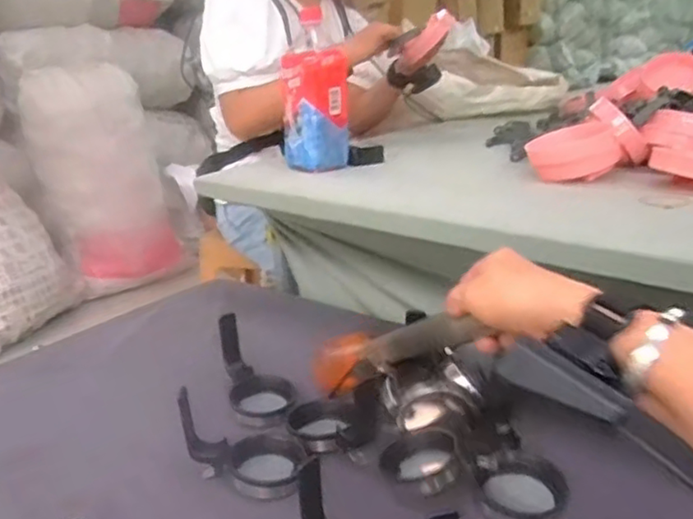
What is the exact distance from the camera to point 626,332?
14.82 inches

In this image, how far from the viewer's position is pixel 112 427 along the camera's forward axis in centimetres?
60.5

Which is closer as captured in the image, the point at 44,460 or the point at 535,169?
the point at 44,460

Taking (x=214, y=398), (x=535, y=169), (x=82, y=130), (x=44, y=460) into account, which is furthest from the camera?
(x=82, y=130)

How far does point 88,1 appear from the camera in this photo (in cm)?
237.0

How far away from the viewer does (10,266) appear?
6.087 ft

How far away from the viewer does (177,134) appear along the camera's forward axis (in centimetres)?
264.0

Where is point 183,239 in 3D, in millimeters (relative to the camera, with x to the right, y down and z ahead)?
(-604, -73, 2291)

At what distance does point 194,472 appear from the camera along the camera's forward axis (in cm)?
55.0

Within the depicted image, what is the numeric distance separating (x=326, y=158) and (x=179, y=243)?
1508 mm

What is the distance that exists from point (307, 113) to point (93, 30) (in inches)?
72.15

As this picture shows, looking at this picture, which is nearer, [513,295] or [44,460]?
[513,295]

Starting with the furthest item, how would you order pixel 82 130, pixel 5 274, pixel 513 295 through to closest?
1. pixel 82 130
2. pixel 5 274
3. pixel 513 295

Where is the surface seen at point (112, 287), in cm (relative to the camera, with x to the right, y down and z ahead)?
(-83.9, 9.8, 217.4)

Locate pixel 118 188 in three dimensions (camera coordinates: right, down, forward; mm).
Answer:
(-787, -245, 2124)

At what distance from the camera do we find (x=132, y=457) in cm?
56.9

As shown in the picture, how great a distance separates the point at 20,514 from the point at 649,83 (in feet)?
3.73

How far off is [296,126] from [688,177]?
0.47 meters

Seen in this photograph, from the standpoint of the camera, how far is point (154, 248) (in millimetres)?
2242

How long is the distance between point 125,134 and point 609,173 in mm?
1707

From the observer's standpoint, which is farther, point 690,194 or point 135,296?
point 135,296

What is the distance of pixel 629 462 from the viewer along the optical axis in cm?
50.3

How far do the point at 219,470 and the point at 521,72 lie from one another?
119.5cm
